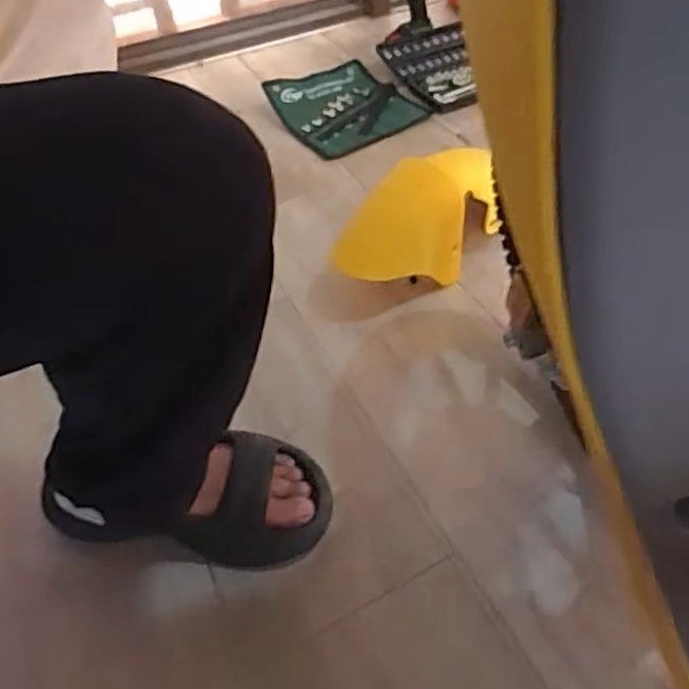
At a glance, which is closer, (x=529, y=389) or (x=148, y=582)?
(x=148, y=582)

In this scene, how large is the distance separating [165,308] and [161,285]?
0.019 m

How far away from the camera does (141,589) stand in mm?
656

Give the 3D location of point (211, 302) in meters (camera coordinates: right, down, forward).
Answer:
(-0.086, -0.029, 0.454)

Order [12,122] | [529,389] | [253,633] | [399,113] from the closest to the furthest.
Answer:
[12,122]
[253,633]
[529,389]
[399,113]

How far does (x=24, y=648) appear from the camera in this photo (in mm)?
625

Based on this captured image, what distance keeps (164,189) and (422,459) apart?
41.0 cm

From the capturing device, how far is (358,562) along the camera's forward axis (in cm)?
65.3

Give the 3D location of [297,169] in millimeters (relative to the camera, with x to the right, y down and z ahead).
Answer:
(-74, -280, 1079)

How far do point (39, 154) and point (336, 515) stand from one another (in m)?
0.433

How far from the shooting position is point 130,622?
640 millimetres

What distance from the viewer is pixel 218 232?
419mm

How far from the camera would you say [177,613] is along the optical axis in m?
0.643

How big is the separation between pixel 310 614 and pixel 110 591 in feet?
0.591

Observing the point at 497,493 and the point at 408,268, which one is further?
the point at 408,268

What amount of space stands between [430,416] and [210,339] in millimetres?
327

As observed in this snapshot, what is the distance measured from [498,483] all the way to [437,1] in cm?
123.5

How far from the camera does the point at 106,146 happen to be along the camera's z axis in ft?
1.230

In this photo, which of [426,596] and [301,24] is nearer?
[426,596]

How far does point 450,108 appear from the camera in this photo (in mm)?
1157

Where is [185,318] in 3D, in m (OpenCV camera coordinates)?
(-0.105, -0.019, 0.464)

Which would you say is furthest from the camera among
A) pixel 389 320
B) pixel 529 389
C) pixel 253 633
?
pixel 389 320

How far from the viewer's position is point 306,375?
0.789 meters
